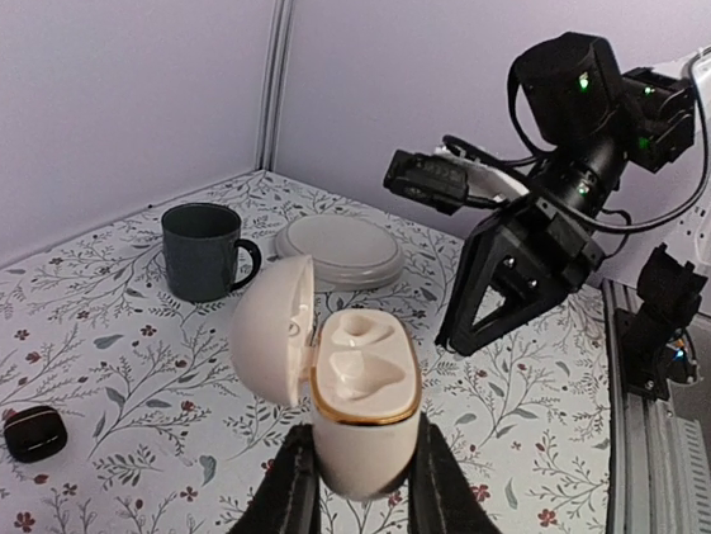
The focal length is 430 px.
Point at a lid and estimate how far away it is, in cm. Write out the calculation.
Pixel: (356, 255)
Opposite edges: (278, 252), (402, 252)
Apparent size = 402 - 278 = 124 px
Actual size ≈ 17.2 cm
Depth = focal length · actual size / apparent size = 430 · 17.2 / 124 = 59.6 cm
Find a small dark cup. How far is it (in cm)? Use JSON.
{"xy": [204, 242], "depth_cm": 42.1}
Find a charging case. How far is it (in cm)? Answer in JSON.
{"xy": [359, 368], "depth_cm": 8.8}
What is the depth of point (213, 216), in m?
0.492
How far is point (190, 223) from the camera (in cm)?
48.3
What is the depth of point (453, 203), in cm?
28.0
